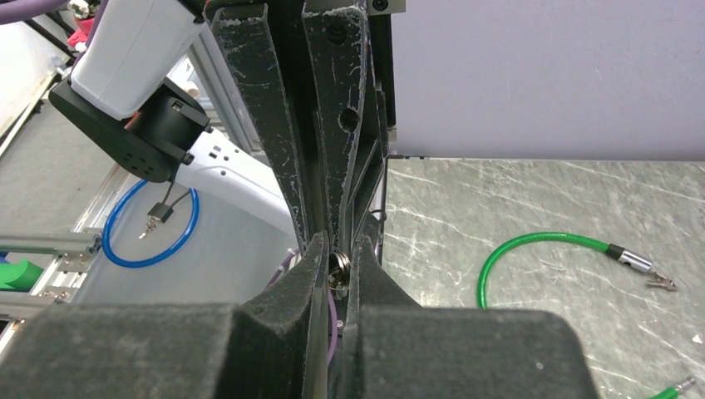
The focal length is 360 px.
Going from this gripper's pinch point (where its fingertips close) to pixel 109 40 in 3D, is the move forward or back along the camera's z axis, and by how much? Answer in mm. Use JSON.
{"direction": "forward", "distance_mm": 124}

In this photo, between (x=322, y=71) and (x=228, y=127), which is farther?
(x=228, y=127)

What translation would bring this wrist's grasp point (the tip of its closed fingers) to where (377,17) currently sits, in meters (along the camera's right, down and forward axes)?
(0.013, -0.096, 0.005)

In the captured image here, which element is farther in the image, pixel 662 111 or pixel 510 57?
pixel 662 111

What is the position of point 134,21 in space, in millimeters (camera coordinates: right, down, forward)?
(-158, -124, 251)

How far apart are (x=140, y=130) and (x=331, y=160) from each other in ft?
1.002

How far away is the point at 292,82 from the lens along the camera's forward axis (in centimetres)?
14.4

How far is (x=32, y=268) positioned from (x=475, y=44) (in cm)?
84.7

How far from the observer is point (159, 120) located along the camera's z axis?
14.72 inches

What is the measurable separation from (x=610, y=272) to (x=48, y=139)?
109.77 inches

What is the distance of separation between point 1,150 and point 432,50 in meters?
2.651

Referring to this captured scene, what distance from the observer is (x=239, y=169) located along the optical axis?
0.404m

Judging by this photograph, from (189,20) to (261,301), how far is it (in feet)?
0.753

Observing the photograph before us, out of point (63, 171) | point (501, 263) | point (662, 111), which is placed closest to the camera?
point (501, 263)

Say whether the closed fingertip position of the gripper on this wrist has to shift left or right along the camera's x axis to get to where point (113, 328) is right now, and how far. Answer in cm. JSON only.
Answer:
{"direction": "left", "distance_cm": 1.6}

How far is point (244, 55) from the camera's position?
132 mm

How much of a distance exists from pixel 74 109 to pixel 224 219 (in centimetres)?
35.9

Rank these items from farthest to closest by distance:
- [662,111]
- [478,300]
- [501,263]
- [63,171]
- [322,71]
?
[63,171]
[662,111]
[501,263]
[478,300]
[322,71]

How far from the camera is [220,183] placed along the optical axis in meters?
0.399

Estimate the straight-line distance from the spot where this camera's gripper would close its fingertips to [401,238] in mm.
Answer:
477

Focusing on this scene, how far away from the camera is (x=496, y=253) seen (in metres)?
0.579

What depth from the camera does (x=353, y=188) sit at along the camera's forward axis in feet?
0.548

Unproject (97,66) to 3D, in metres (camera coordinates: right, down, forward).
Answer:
(-0.218, -0.110, 0.298)

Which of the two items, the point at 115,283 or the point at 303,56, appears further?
the point at 115,283

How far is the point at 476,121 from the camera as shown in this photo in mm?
672

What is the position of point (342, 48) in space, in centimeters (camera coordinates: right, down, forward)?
(-0.6, -5.3, 12.9)

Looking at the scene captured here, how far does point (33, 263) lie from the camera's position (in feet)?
2.139
